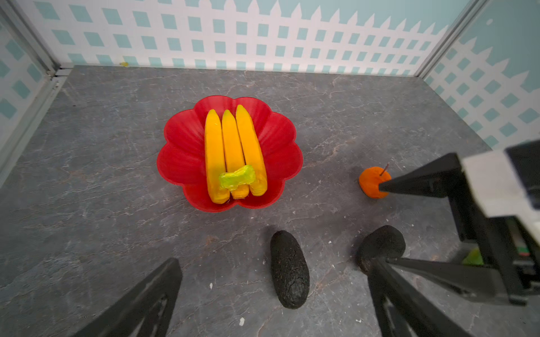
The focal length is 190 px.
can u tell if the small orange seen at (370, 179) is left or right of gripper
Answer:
Hmm, right.
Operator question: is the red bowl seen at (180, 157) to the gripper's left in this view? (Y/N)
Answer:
Y
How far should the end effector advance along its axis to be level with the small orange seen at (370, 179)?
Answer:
254 mm ahead.
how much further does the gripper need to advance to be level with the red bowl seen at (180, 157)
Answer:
Roughly 246 mm ahead of the tips.
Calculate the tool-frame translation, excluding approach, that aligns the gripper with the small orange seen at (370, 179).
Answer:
Move 194 mm to the right and 107 mm down.
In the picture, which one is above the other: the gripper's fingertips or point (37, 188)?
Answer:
In the picture, point (37, 188) is above the gripper's fingertips.
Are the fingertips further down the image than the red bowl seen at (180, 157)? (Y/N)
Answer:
Y.
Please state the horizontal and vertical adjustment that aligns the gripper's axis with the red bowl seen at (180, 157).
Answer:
To line the gripper up with the red bowl seen at (180, 157) in its own frame, it should move 161 mm to the left and 55 mm down.
